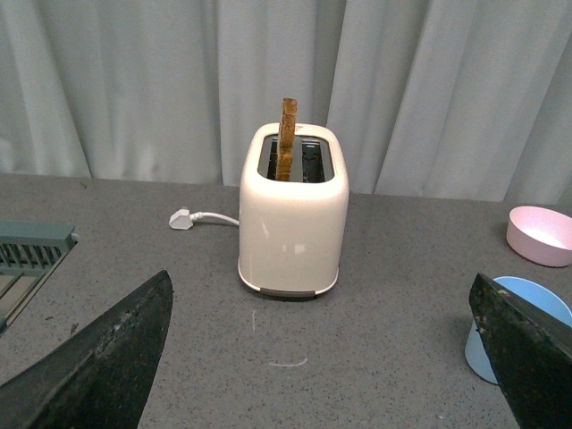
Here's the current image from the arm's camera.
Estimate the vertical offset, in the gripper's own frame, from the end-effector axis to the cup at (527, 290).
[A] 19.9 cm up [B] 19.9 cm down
[B] 19.9 cm down
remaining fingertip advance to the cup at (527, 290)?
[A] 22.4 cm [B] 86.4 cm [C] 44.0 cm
[A] 22.4 cm
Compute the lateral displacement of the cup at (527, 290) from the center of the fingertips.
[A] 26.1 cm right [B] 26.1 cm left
[A] 26.1 cm right
